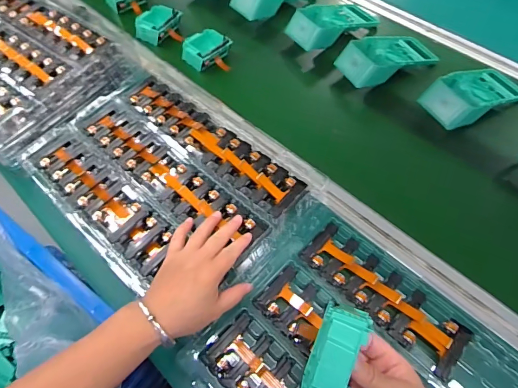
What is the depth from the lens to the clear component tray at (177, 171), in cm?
51.9
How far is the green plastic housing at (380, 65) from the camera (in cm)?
66.1
